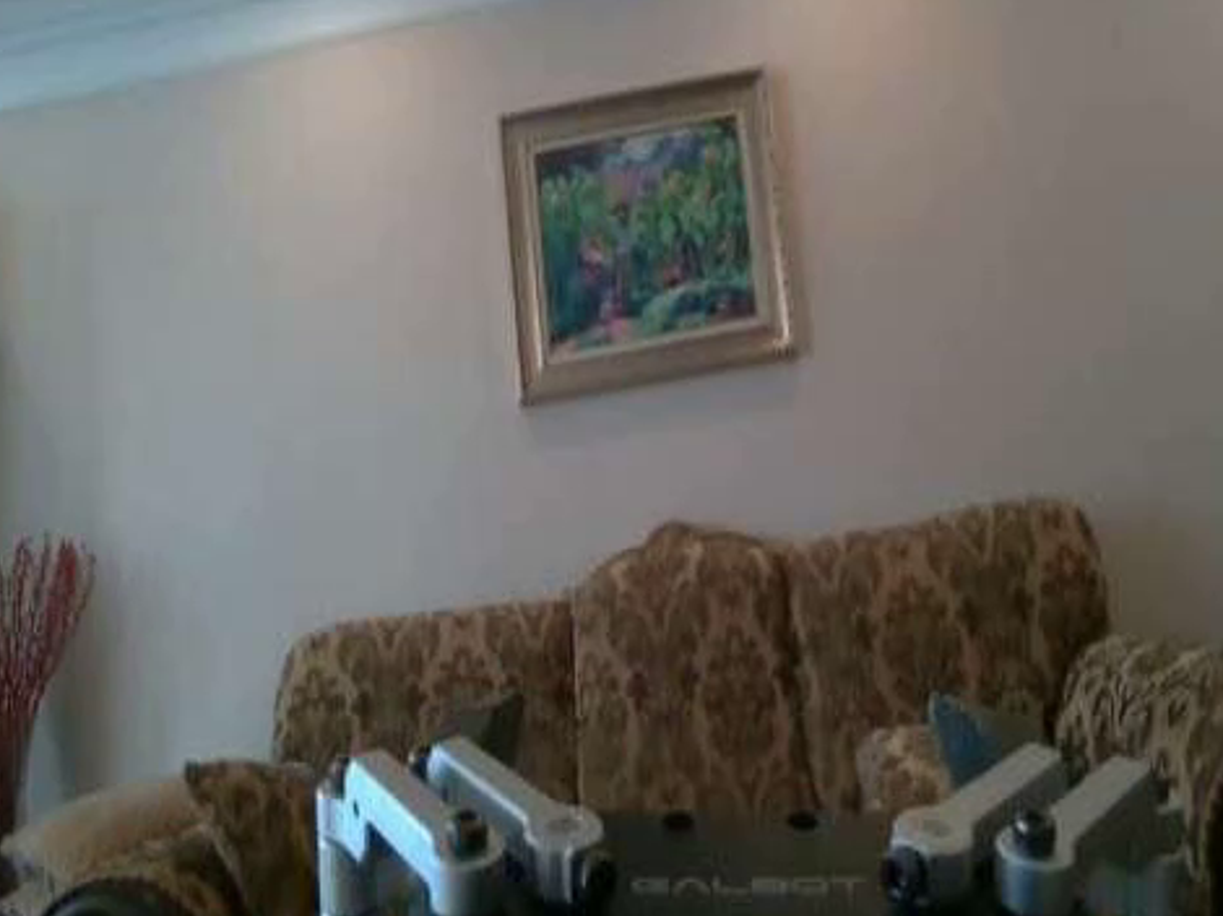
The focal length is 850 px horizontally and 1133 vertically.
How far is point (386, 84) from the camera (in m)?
2.542
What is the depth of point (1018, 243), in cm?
236.2
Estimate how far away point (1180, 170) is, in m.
2.363
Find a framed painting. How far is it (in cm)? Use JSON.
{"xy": [644, 196], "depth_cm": 244.0}
